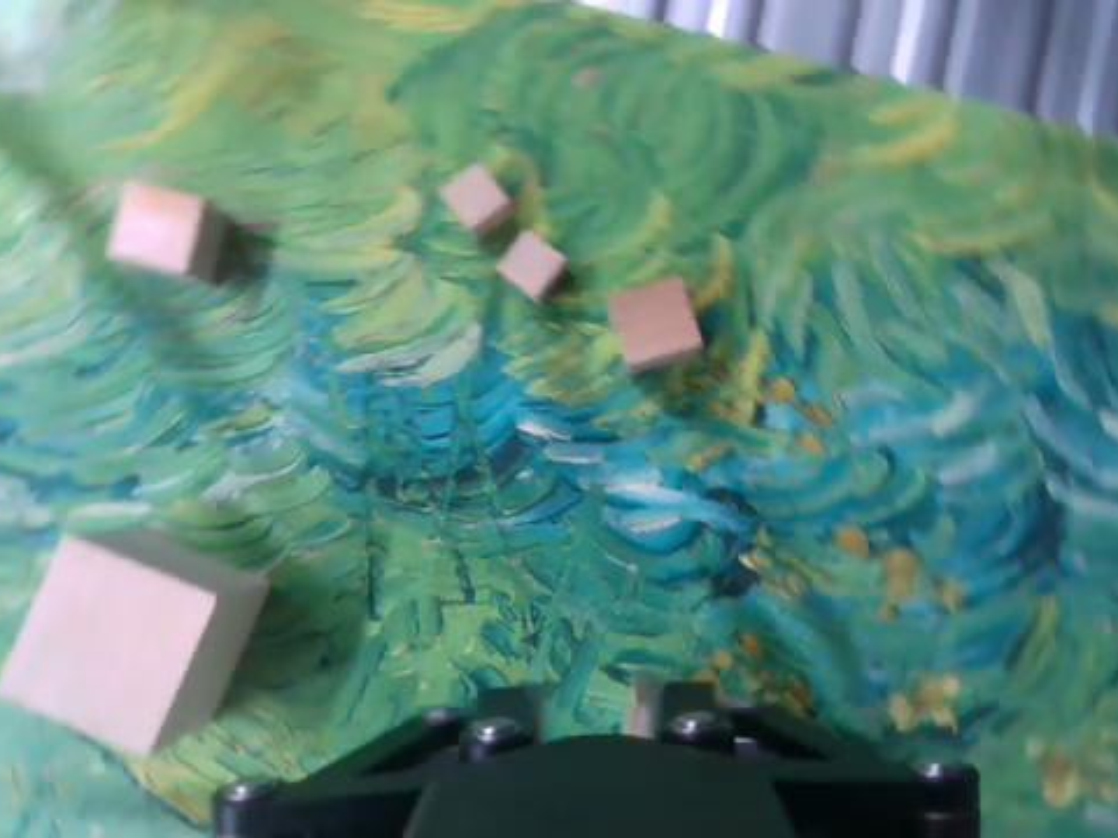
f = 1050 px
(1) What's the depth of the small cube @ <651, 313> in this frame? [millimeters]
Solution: 404
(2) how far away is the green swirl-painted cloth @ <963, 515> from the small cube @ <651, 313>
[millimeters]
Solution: 152
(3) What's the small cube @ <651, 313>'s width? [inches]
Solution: 1.1
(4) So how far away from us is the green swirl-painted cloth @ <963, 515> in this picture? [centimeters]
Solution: 42.7
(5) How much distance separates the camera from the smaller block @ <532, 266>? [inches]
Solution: 16.3
